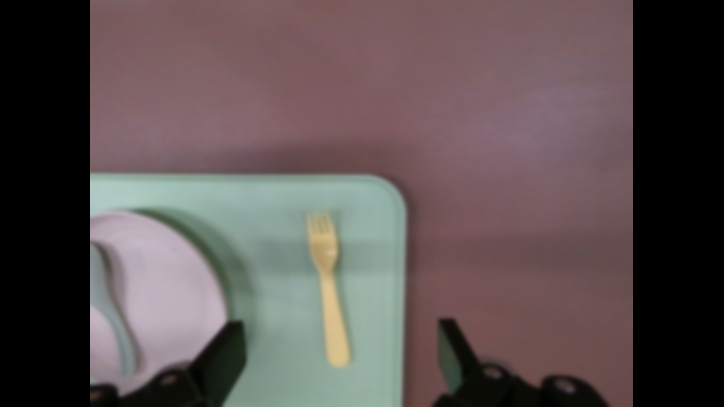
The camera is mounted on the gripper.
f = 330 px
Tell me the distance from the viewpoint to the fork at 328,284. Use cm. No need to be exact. 30 cm, roughly.
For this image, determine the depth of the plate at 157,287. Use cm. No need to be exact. Looks like 33 cm.
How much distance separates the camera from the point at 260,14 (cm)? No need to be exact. The point at 260,14 sits about 28 cm away.
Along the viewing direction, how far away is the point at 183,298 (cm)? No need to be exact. Looks like 33 cm.
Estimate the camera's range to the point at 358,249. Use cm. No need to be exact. Depth: 30 cm.
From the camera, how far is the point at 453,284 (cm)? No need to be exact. Maybe 30 cm.
